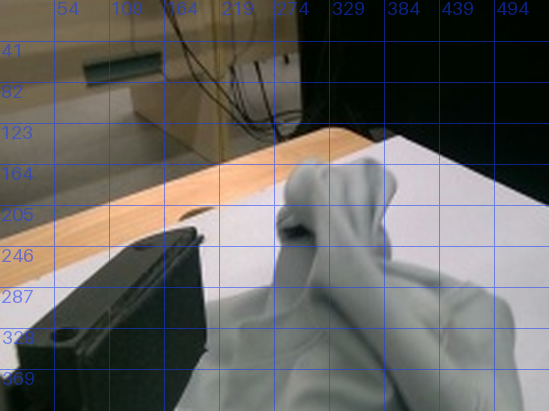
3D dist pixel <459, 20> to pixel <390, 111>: 30 cm.
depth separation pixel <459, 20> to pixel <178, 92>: 78 cm.
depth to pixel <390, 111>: 127 cm.
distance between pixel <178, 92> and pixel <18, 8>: 56 cm.
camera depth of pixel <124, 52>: 147 cm.
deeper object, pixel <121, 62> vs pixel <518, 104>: Pixel <121, 62>.
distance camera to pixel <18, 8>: 132 cm.
